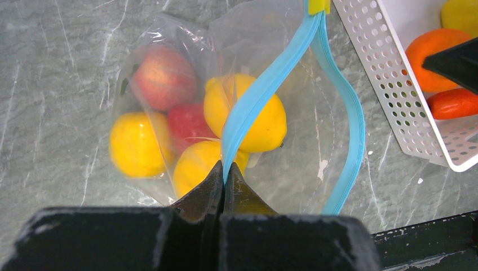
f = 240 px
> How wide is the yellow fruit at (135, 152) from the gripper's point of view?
6.6 cm
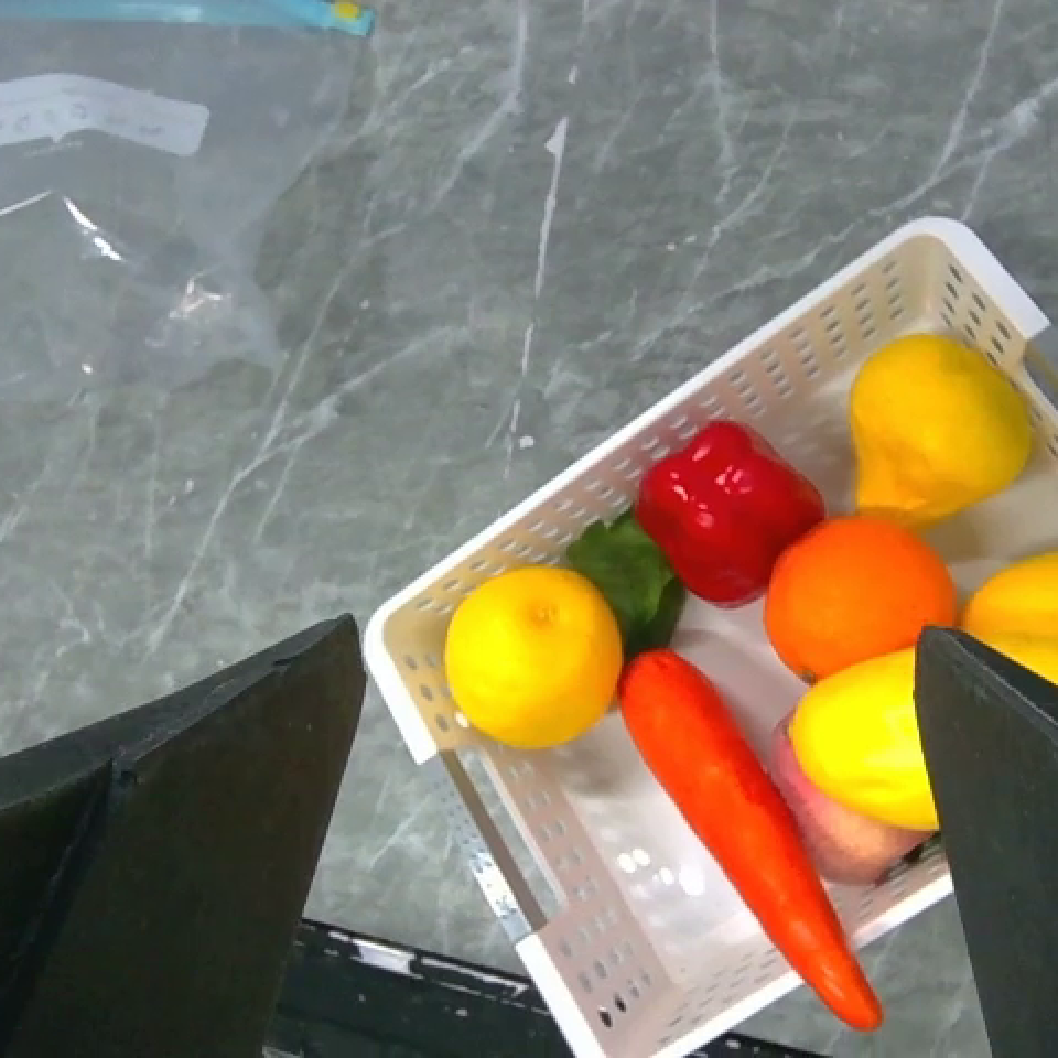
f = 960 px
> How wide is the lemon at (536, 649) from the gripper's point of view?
7.3 cm
